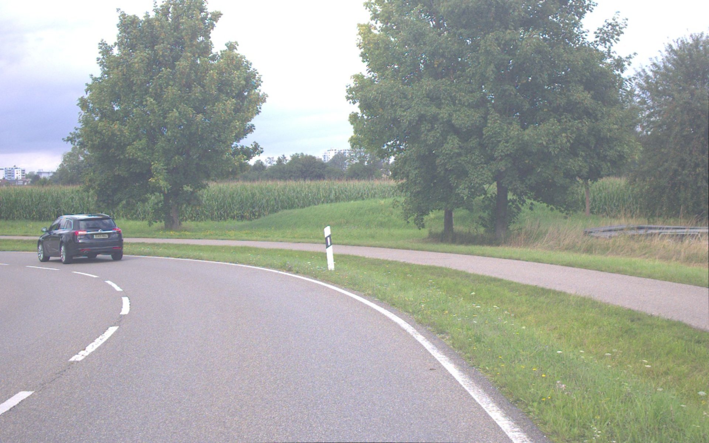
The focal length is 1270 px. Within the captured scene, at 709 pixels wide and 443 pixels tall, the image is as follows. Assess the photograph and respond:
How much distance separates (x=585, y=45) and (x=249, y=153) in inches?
772

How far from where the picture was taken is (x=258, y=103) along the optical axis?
189 feet

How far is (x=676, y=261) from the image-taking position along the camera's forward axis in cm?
2911

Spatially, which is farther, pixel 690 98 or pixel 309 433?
pixel 690 98

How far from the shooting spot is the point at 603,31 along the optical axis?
41.9 metres

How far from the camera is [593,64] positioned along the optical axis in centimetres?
3932

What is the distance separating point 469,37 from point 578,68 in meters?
3.52

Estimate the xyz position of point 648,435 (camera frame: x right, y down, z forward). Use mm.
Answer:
(1744, 1277, 7434)

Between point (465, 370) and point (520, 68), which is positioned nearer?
point (465, 370)

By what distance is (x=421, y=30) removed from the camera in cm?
4030

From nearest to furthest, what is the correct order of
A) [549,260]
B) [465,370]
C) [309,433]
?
1. [309,433]
2. [465,370]
3. [549,260]

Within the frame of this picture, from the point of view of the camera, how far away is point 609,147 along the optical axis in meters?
39.8

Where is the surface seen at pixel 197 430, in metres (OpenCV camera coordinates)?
(-1.04, 1.42, 8.48)

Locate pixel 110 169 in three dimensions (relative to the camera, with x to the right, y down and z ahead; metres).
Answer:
(-11.43, -2.24, 59.93)

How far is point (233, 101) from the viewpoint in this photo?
56247 mm

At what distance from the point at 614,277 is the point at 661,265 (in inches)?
91.7

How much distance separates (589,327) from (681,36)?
37364 mm

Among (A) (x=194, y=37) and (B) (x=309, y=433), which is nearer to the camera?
(B) (x=309, y=433)

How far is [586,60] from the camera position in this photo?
39245mm

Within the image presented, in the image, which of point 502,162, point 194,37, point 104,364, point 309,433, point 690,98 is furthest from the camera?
point 194,37

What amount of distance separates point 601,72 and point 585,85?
3.33ft

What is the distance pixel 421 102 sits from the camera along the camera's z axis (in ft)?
129

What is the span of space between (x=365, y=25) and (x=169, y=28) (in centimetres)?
1604
